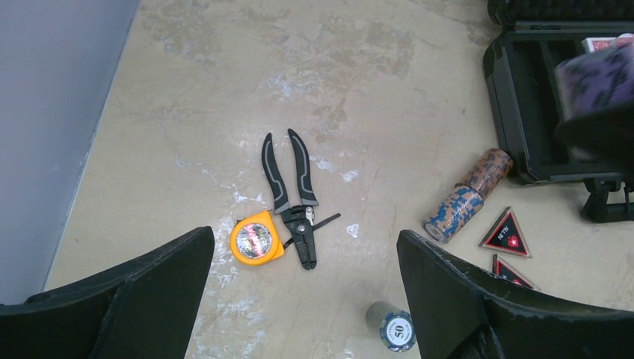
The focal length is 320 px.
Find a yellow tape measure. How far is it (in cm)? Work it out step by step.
Pixel: (256, 244)
Edge pixels: (231, 250), (276, 232)
Apparent span = sqrt((276 - 231)**2 + (250 - 232)**2) = 48 px
Actual span ~ 5.5 cm
Distance from the camera = focal length * actual span / apparent span = 320 * 5.5 / 48 = 36.7 cm
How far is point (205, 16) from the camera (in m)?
0.453
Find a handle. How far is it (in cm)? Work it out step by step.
Pixel: (302, 161)
Edge pixels: (295, 132), (310, 205)
Apparent span = sqrt((310 - 295)**2 + (205 - 132)**2) = 75 px
Actual span ~ 9.7 cm
Distance from the camera = focal length * actual span / apparent span = 320 * 9.7 / 75 = 41.4 cm
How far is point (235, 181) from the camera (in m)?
0.407
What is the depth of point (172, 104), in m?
0.421
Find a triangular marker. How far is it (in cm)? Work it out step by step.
Pixel: (505, 239)
Edge pixels: (505, 251), (514, 212)
Apparent span = sqrt((514 - 505)**2 + (251 - 212)**2) = 40 px
Actual span ~ 5.3 cm
Distance from the camera = focal length * actual span / apparent span = 320 * 5.3 / 40 = 42.4 cm
